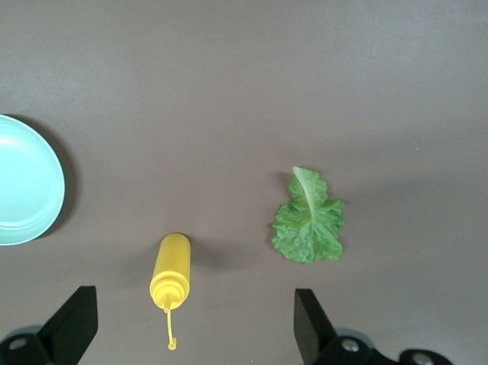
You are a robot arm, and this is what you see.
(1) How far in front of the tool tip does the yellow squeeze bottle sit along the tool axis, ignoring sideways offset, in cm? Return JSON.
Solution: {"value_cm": 21.7}
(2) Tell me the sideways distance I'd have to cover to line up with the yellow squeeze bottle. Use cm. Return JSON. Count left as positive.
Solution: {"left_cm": 4.7}
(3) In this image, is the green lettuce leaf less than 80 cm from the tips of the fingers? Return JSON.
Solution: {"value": true}
